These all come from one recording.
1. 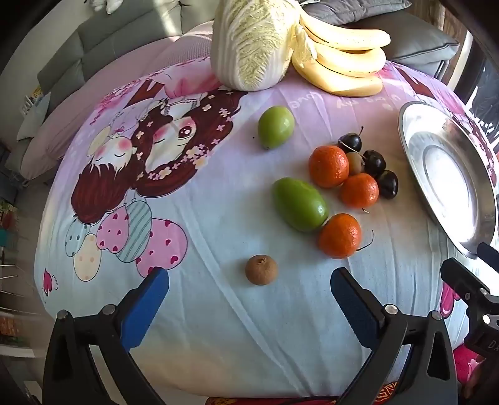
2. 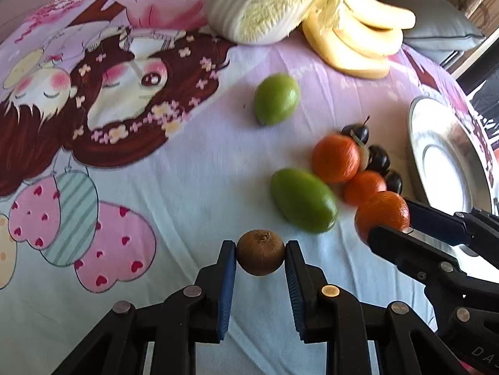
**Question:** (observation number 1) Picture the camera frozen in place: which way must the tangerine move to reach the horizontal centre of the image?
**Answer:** left

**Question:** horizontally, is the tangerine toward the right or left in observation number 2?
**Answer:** right

